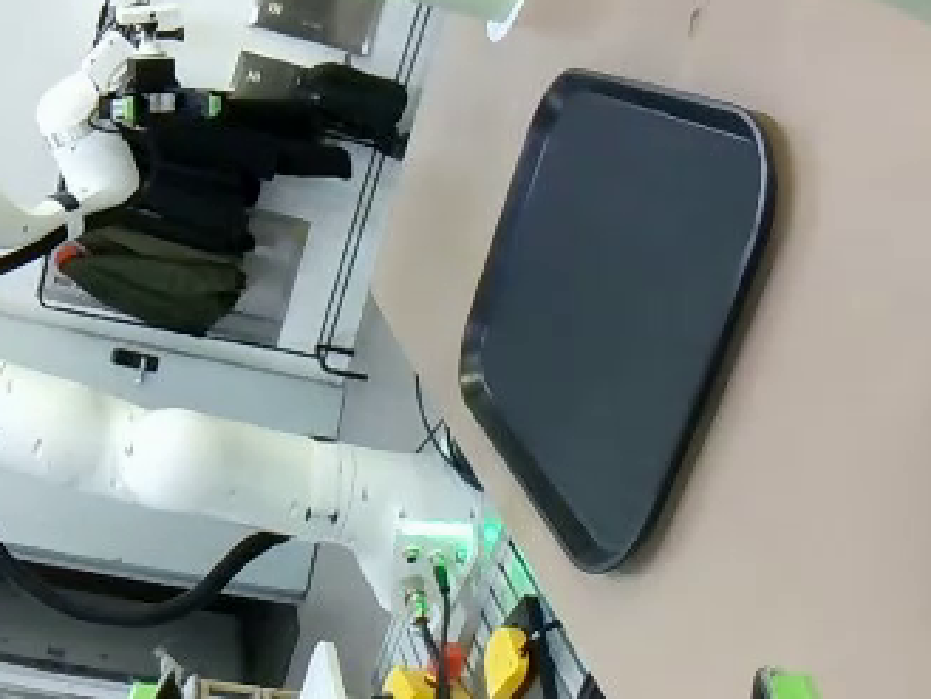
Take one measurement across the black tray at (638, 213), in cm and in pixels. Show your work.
Real size ≈ 26.5 cm
Edge pixels: (542, 514), (678, 94)
Size in the image = √((678 − 542)² + (514 − 94)²) = 441 px
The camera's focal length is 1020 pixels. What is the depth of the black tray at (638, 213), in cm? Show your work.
Distance from the camera = focal length × real size ÷ size in the image = 1020 × 26.5 ÷ 441 = 61.3 cm
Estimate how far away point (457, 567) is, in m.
1.08
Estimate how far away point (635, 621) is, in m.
0.53
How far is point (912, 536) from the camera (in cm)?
35.5
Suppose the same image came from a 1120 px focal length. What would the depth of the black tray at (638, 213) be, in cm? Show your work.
Distance from the camera = focal length × real size ÷ size in the image = 1120 × 26.5 ÷ 441 = 67.3 cm
